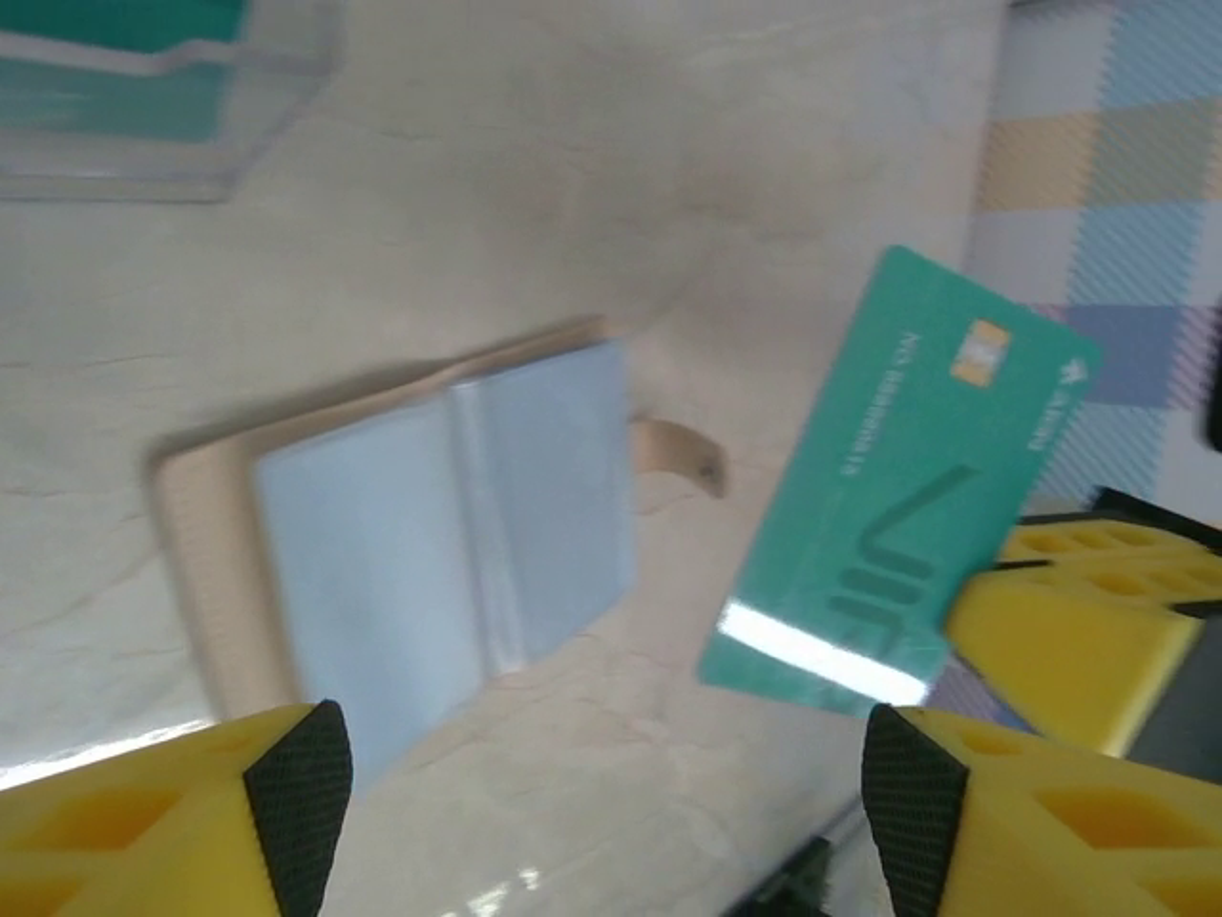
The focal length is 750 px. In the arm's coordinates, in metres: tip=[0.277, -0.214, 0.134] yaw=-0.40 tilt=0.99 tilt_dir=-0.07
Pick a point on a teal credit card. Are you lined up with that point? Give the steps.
Teal credit card: at (951, 390)
Where the gripper would land, going straight down: (163, 575)
Gap right in the image ≈ 0.078 m
Gap up in the image ≈ 0.038 m
Image right, in the arm's axes = (cos(yaw), sin(yaw)) = (cos(-0.40), sin(-0.40)) = (0.921, -0.389)
Image up, in the arm's axes = (-sin(yaw), cos(yaw)) = (0.389, 0.921)
Move = gap right * image right + gap up * image up = 0.078 * (0.921, -0.389) + 0.038 * (0.389, 0.921) = (0.087, 0.005) m
Target = tip + move = (0.277, -0.214) + (0.087, 0.005) = (0.364, -0.209) m
Length of the move = sqrt(0.087^2 + 0.005^2) = 0.087 m
Lined up (within 0.02 m)? 0.087 >= 0.02, so no
